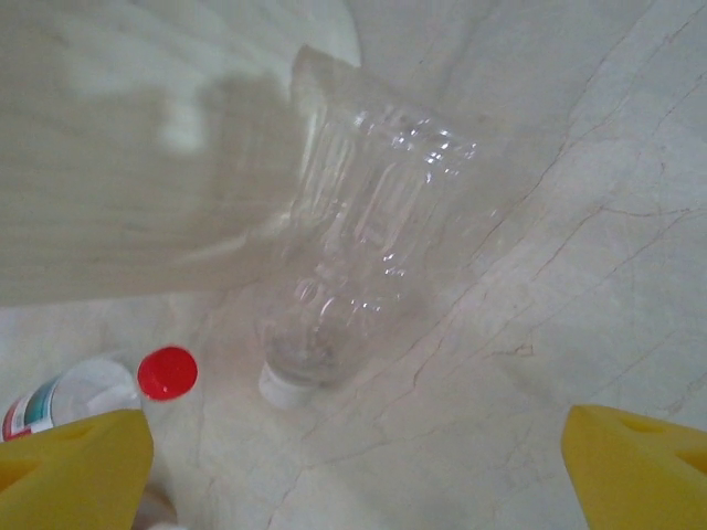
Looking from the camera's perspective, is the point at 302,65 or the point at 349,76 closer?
the point at 302,65

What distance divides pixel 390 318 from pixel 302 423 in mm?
85

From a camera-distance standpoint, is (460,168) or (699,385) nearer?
(699,385)

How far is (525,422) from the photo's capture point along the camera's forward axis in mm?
180

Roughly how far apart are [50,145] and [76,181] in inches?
0.52

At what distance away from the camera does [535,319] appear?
0.589 ft

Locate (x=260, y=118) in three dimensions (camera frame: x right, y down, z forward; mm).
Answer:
(-34, -58, 169)

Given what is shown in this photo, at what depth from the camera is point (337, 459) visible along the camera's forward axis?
0.765 ft

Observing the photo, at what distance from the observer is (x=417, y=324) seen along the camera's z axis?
210mm

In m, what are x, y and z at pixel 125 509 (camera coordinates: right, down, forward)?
(-0.044, 0.048, 0.084)

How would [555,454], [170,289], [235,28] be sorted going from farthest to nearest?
1. [170,289]
2. [555,454]
3. [235,28]

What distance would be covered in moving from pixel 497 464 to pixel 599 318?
0.075m

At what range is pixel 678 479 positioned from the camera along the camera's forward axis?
0.203 ft

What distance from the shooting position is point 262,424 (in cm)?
26.5

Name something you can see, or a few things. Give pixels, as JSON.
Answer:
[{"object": "see-through bottle", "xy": [365, 244]}]

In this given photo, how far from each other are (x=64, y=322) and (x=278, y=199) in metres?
0.340

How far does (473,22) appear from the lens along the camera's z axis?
7.82 inches

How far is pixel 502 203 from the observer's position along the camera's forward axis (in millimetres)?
189
